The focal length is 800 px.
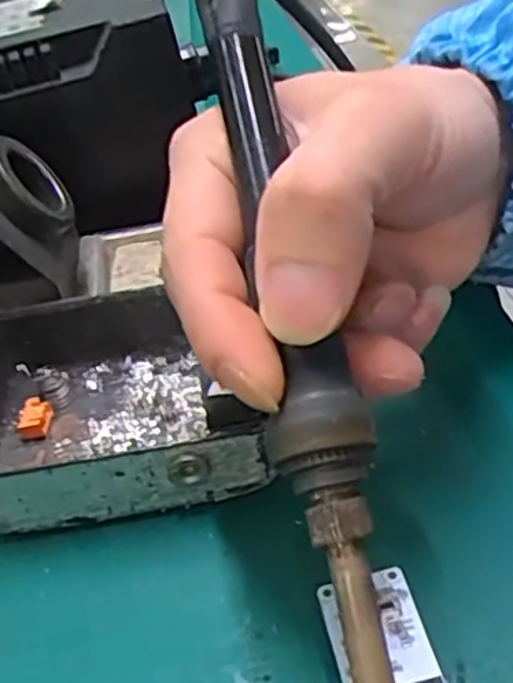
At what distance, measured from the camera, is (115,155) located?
344 millimetres

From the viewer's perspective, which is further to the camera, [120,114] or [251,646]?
[120,114]

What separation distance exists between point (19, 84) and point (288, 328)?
208 mm

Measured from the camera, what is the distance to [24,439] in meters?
0.262

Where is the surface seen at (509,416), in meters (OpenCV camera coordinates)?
(0.079, 0.023, 0.246)

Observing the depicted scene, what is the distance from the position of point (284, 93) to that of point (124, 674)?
0.144m

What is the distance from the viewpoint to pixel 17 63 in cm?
31.2

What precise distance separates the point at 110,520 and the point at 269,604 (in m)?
0.055

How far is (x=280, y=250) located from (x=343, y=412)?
1.35 inches

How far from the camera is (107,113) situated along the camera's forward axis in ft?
1.076

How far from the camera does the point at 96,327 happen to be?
0.278m

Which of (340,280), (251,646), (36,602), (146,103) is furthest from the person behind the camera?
(146,103)

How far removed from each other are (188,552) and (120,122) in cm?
18.9

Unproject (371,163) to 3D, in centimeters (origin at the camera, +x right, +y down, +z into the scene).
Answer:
(2.2, -3.5, 15.7)

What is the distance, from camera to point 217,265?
172mm

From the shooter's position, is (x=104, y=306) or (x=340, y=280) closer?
(x=340, y=280)

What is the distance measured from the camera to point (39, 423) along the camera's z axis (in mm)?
261

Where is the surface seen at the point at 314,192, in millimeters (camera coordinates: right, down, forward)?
(11, -28, 149)

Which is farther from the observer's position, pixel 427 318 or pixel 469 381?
pixel 469 381

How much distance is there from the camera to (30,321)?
27.6 centimetres

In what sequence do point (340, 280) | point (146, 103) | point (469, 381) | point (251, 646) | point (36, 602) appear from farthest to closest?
point (146, 103) > point (469, 381) > point (36, 602) > point (251, 646) > point (340, 280)

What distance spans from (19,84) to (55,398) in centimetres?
12.6

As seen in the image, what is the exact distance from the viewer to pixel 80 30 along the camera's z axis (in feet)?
1.038
